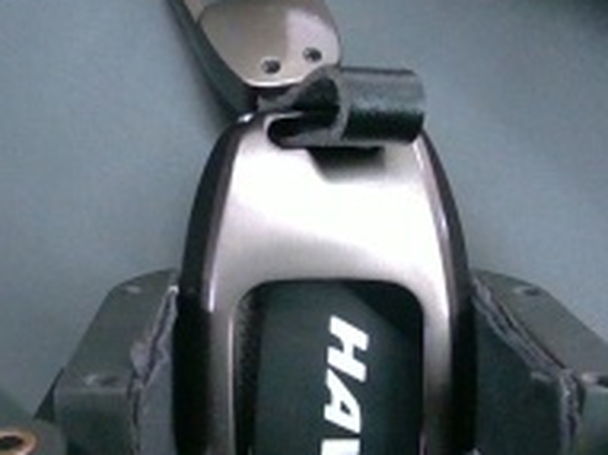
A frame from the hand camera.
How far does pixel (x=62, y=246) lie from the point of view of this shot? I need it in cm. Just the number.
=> 12.0
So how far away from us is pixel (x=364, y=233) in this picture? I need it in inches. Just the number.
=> 3.5
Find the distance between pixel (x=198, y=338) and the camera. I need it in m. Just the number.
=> 0.087
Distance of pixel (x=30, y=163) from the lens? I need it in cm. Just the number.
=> 12.2
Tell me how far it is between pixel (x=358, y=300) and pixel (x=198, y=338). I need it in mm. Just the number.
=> 21
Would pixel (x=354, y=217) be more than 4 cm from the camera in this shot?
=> yes
